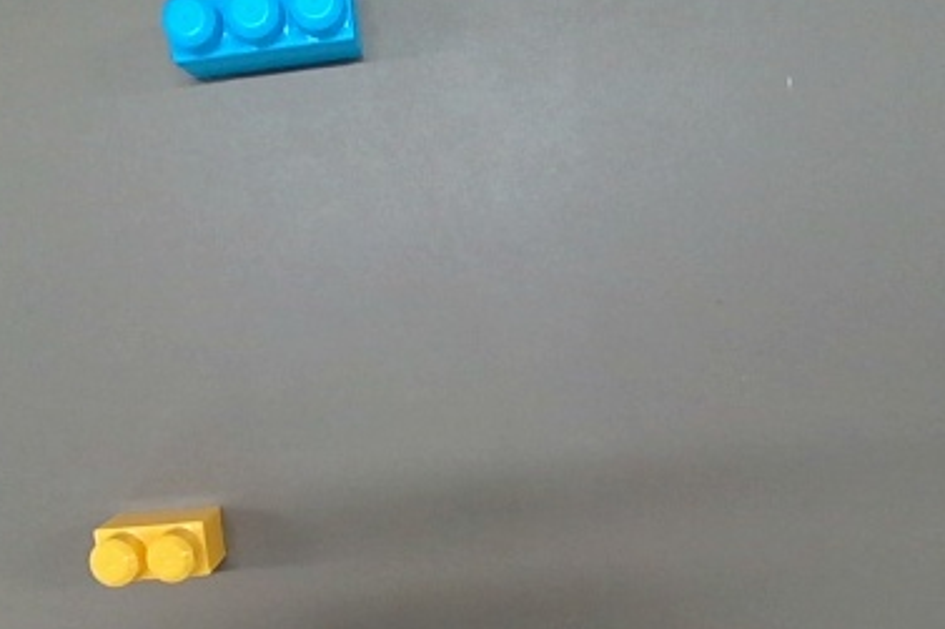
how far away is the blue brick near (249, 28) from the camera in this shot
[1] 9.1 in [2] 18.8 in
=> [2] 18.8 in
Next: overall length of the yellow block near (171, 547).
[1] 5.8 in [2] 2.8 in [3] 4.0 in
=> [2] 2.8 in
Estimate the distance between the camera and the yellow block near (171, 547).
[1] 10.1 in [2] 20.5 in
=> [2] 20.5 in
